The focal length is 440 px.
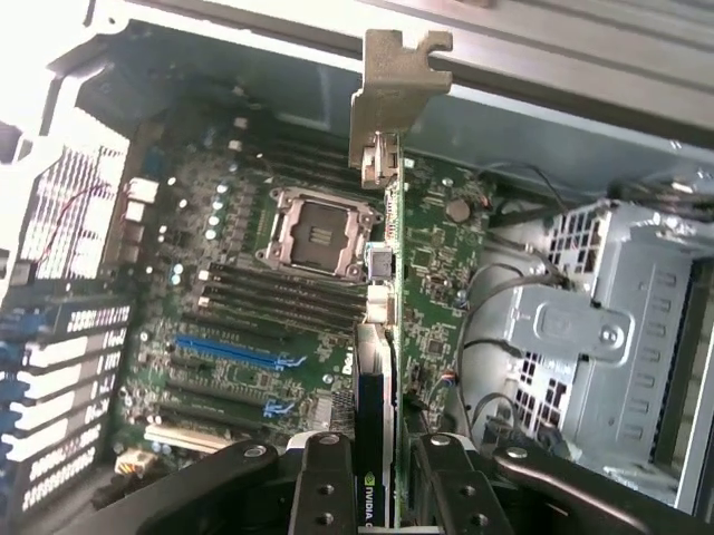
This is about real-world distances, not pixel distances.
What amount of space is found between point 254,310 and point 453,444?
0.984 ft

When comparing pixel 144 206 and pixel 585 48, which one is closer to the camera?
pixel 144 206

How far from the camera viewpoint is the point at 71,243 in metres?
0.30

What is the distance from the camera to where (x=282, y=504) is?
96mm

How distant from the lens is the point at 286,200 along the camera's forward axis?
1.265ft

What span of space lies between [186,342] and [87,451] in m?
0.12

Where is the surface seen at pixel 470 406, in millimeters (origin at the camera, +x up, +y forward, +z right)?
(-122, 398, 104)

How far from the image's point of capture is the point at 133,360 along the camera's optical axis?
38.4cm

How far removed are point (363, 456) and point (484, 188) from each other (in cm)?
32.1

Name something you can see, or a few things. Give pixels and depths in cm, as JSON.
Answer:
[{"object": "square silver CPU socket", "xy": [315, 233], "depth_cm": 38.7}, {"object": "blue connector strips", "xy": [240, 354], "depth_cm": 37.8}, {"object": "gpu", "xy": [378, 385], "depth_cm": 12.7}, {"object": "green motherboard", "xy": [435, 256], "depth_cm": 39.3}, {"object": "grey metal drive cage", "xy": [602, 336], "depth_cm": 31.3}]

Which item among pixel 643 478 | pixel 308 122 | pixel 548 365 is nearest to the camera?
pixel 643 478

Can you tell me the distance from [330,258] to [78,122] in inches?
8.13

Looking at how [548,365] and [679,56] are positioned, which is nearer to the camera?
[548,365]

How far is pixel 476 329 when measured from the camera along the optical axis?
399 millimetres

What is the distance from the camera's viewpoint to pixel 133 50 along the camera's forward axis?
0.27m

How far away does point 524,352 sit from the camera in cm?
39.8

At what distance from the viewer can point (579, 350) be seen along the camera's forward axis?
31.3cm

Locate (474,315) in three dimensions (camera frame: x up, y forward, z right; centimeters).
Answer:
(-3.9, 39.7, 10.7)
